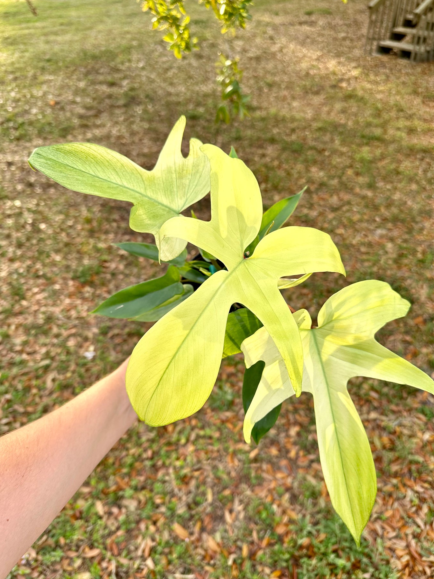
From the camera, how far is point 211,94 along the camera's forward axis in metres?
5.23

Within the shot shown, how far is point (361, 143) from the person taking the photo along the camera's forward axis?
4305mm

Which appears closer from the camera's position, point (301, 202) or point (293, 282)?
point (293, 282)

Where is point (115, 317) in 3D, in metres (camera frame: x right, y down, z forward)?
(-0.22, 0.06, 0.90)

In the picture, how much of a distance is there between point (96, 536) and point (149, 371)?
6.40 feet

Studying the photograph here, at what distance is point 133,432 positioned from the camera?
237 cm

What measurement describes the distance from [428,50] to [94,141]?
5.00 m

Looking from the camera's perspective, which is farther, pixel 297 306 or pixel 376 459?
pixel 297 306

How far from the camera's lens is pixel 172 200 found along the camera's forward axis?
77cm

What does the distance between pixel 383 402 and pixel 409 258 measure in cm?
125

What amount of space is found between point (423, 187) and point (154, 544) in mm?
3546

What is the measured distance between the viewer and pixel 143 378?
49 cm

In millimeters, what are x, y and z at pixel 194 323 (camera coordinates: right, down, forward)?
(-29, 44, 538)

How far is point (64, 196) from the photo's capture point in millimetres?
3816

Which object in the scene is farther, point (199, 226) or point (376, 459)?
point (376, 459)

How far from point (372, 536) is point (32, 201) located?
3597mm

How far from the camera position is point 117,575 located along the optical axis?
191 centimetres

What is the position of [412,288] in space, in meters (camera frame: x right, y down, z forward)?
(1.40, 0.00, 2.94)

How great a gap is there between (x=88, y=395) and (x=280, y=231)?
0.82 m

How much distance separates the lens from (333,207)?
359 centimetres

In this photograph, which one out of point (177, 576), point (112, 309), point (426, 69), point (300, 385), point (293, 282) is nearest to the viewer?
point (300, 385)

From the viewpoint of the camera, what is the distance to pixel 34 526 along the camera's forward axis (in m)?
0.86

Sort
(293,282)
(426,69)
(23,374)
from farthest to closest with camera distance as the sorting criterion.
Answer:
(426,69)
(23,374)
(293,282)
